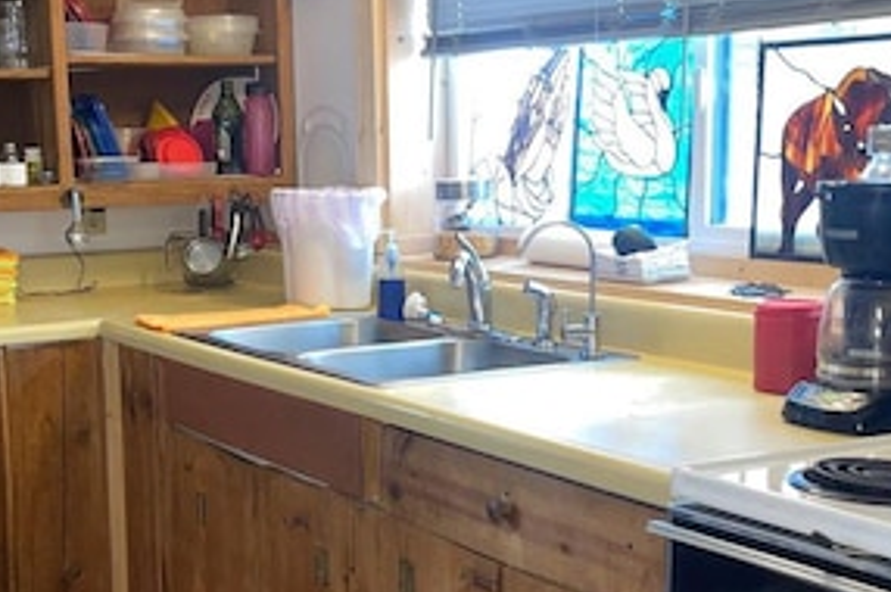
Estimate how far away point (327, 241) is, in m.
3.260
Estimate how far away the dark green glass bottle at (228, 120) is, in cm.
374.4
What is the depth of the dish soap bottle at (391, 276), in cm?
315.7
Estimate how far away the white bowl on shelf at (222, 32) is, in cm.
370.3
